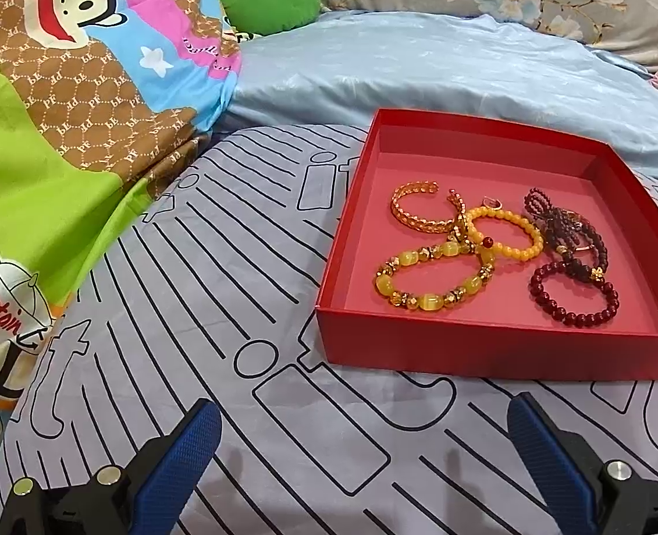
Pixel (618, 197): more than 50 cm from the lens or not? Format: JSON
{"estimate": false}
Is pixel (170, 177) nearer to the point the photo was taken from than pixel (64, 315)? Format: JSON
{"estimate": false}
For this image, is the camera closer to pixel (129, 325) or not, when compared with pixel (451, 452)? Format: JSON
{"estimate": false}
